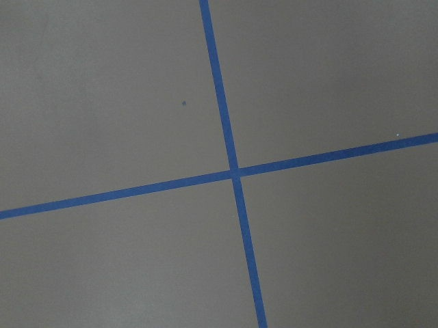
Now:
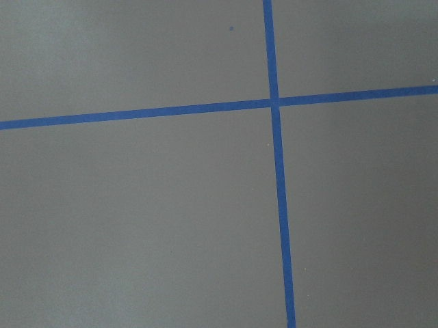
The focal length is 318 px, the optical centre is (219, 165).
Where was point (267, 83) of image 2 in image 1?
[225, 154]
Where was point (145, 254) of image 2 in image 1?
out of view
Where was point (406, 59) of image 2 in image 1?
[365, 116]
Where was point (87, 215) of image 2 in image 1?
[70, 296]
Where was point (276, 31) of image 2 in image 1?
[229, 102]
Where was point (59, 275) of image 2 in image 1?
out of view
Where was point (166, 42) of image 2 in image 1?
[123, 124]
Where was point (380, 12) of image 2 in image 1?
[333, 71]
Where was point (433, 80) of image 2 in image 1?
[395, 135]
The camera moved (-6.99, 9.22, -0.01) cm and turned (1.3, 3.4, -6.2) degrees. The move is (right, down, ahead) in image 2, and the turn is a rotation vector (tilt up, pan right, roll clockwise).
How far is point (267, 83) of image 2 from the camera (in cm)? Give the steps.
In image 1: (225, 154)
Lens distortion: small
With the camera's turn undone = (225, 154) rotated by (-1.3, -3.4, 6.2) degrees = (207, 161)
Parallax in y = 161 − 83 = 78 px
Pixels from centre = 161 − 165 = -4 px
Depth = (focal length × move down − pixels from centre × move ahead) ÷ parallax = (318 × 9.22 − (-4) × (-0.01)) ÷ 78 = (2931.96 − 0.04) ÷ 78 = 2931.92 ÷ 78 = 37.6 cm
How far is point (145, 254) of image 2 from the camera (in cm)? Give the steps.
In image 1: out of view, so can't triangulate
Depth by eye ≈ 38.4 cm
